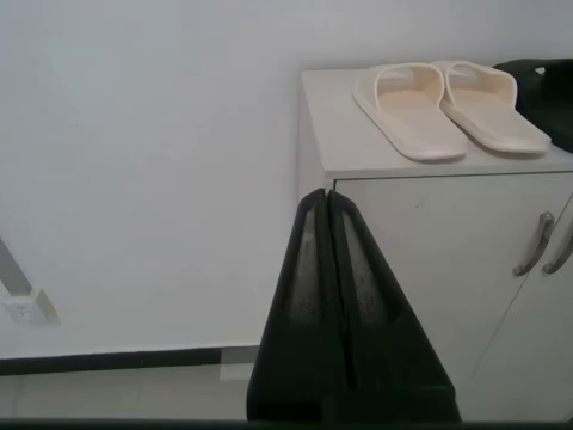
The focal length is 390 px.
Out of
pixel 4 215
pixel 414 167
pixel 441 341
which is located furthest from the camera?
pixel 4 215

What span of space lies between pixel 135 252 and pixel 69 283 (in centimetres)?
15.6

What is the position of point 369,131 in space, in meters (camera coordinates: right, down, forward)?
(0.078, -0.079, 0.370)

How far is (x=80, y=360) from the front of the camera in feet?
2.877

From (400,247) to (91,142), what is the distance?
460 mm

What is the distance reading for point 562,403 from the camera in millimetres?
648

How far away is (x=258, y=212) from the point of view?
2.197 feet

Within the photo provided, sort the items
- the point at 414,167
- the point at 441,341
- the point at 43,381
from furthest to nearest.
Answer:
the point at 43,381, the point at 441,341, the point at 414,167

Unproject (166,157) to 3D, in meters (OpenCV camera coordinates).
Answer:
(-0.182, -0.088, 0.596)

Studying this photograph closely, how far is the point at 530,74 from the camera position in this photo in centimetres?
44.8

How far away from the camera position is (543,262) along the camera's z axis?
418 millimetres

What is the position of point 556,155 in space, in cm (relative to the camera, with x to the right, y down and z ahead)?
(24.5, -5.4, 34.9)

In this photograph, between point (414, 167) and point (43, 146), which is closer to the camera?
point (414, 167)

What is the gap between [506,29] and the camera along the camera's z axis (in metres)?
0.535

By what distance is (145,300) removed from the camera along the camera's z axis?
0.786m

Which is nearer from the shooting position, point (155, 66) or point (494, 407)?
point (155, 66)

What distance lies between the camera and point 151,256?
71.5 cm

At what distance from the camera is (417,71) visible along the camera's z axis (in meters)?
0.394

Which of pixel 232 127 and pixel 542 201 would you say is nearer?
pixel 542 201

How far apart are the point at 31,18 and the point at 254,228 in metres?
0.421

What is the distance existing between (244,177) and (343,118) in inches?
10.58

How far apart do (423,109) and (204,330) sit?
0.679 metres

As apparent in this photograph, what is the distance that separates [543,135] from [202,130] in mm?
426
